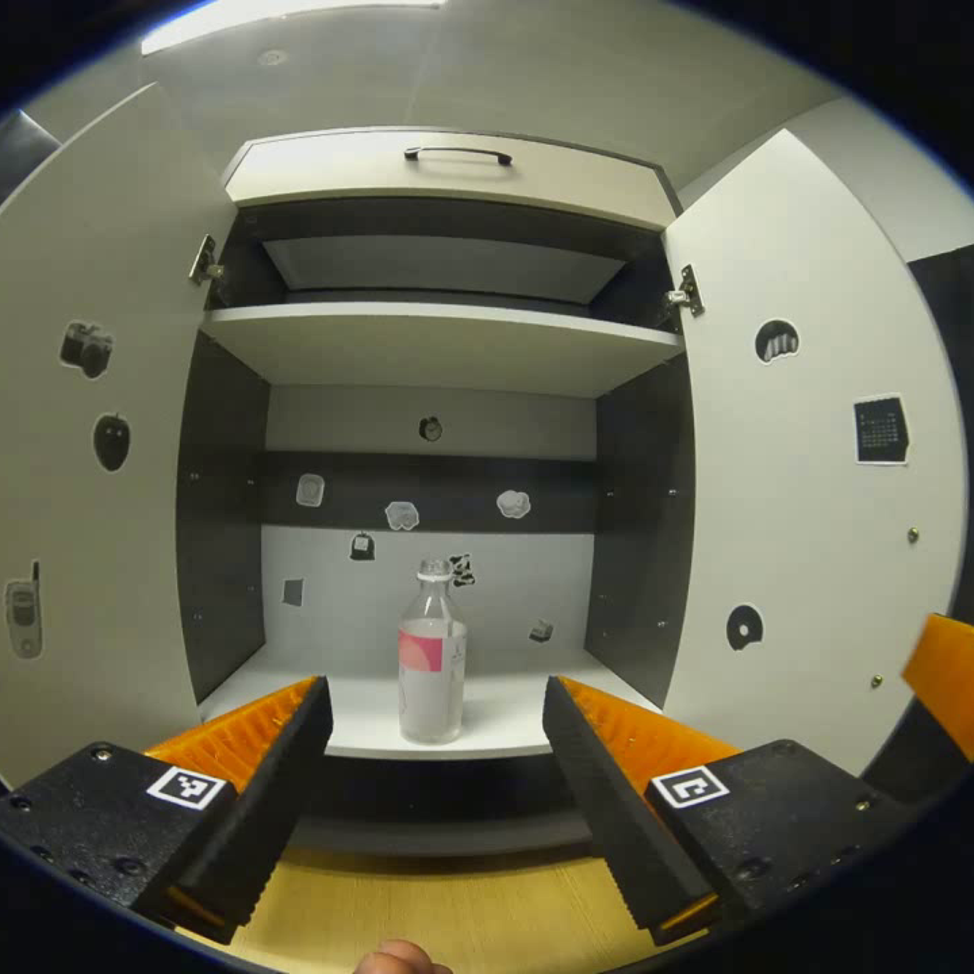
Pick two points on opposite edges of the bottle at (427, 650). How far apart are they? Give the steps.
Real size ≈ 5.5 cm
Opposite edges: (397, 649), (464, 653)
Apparent size = √((464 - 397)² + (653 - 649)²) = 67 px
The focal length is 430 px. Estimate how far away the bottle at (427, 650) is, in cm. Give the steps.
Distance = focal length · real size / apparent size = 430 · 5.5 / 67 = 35.3 cm
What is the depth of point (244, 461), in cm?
50.9
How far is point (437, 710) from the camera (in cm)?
33.6
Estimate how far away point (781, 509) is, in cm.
23.5
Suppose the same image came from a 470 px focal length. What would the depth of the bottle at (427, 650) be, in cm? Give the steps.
Distance = focal length · real size / apparent size = 470 · 5.5 / 67 = 38.6 cm
